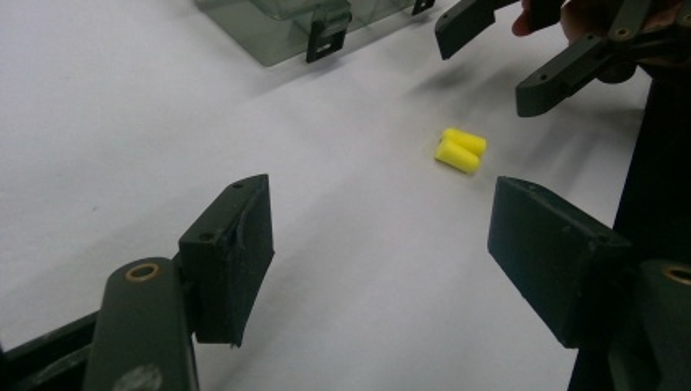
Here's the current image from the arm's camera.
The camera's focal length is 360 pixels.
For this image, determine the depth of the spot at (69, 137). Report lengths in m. It's about 0.139m away.
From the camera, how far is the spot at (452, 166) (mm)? Looks like 203mm.
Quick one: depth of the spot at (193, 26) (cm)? Maybe 19.2cm.
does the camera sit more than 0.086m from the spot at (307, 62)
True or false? true
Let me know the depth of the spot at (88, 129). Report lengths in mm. The depth is 143mm.
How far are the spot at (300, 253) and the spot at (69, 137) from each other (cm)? ~10.3cm
